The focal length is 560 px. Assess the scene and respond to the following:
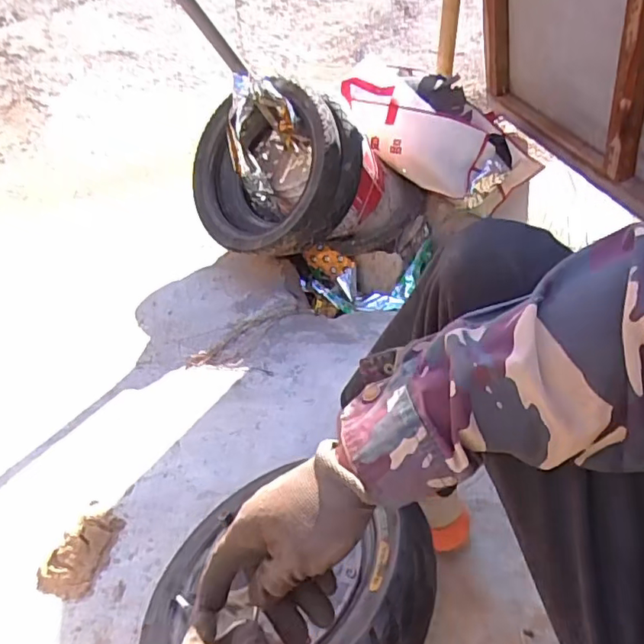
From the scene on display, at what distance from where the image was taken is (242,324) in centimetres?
123.2

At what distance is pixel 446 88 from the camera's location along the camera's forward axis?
1.597m

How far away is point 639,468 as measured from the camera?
367mm

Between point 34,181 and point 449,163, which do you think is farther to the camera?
point 34,181

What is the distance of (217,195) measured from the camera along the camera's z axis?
1336mm

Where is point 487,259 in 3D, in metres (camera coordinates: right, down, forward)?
(0.133, -0.051, 0.452)

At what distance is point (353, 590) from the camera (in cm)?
58.2

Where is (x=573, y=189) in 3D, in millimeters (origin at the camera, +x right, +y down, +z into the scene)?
(676, -356, 1514)

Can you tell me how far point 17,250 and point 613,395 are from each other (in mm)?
1790

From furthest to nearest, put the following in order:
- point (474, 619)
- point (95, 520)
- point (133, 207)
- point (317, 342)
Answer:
point (133, 207)
point (317, 342)
point (95, 520)
point (474, 619)

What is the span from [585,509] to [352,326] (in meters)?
0.833

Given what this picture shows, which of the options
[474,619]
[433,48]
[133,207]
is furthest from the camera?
[433,48]

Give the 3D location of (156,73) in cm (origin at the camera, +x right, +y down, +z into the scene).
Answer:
(-69.4, -103.8, 235.2)

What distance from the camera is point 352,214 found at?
1487 millimetres

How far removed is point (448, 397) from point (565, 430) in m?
0.076

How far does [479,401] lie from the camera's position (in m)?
0.365

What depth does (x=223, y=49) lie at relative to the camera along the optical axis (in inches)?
44.14

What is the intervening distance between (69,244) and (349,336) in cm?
106.0

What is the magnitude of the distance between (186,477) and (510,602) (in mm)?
519

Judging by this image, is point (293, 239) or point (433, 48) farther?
point (433, 48)

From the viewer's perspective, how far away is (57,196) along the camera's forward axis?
186.3 cm

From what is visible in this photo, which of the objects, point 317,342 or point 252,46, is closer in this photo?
point 317,342

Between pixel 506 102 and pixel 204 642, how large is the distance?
5.836 ft
